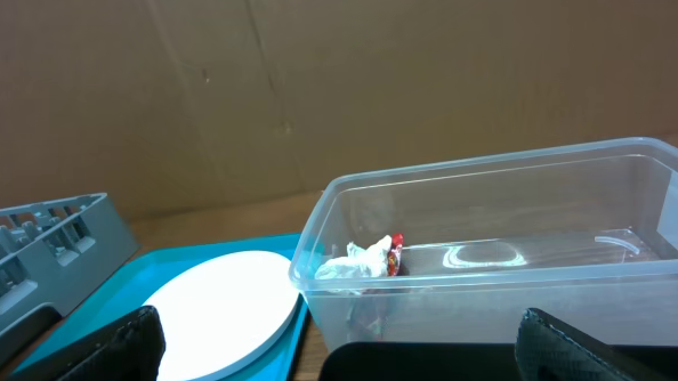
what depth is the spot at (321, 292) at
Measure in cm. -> 26.2 cm, roughly.
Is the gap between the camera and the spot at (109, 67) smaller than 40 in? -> Yep
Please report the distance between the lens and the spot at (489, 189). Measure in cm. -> Depth: 38.4 cm.
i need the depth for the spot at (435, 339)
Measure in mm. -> Close to 259 mm.
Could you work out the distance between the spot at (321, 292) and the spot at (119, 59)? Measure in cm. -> Straight line: 53.9 cm.
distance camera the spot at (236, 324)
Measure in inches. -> That's 14.9 in.
